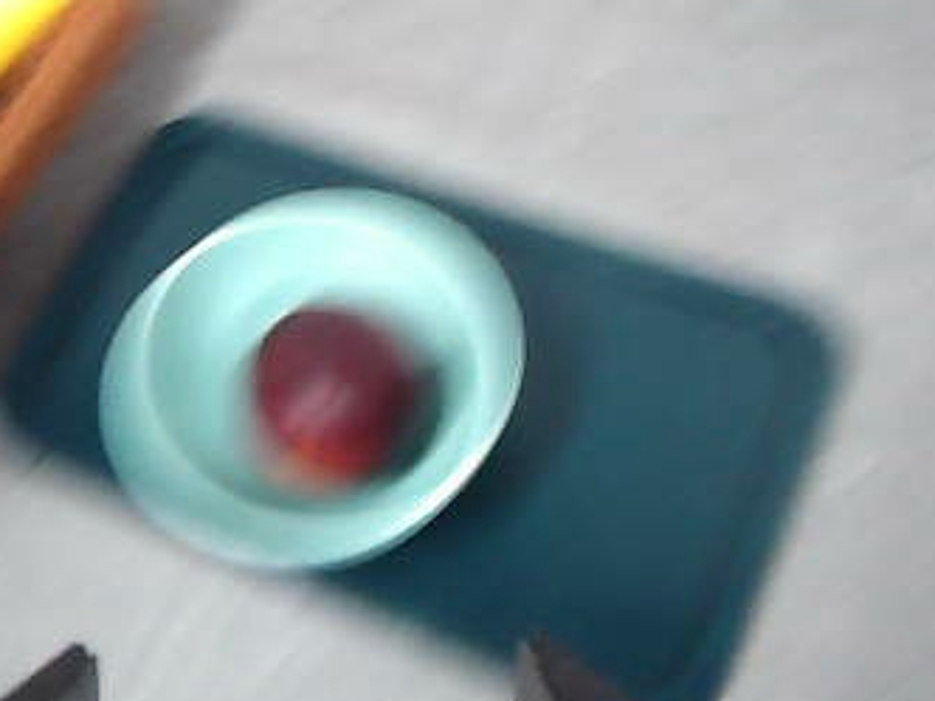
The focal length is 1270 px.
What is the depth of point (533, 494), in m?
0.420
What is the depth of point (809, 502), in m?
0.408
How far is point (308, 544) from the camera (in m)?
0.377
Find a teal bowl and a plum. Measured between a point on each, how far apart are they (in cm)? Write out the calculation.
Teal bowl: pixel (375, 254), depth ~ 41.7 cm
Plum: pixel (339, 381), depth ~ 38.4 cm
Gap across the image ~ 4.4 cm
Depth gap = 41.7 - 38.4 = 3.3 cm
Total distance = sqrt(gap across the image**2 + depth gap**2) = sqrt(4.4**2 + 3.3**2) = 5.5 cm
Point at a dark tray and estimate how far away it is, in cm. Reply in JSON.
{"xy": [612, 530], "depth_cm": 41.0}
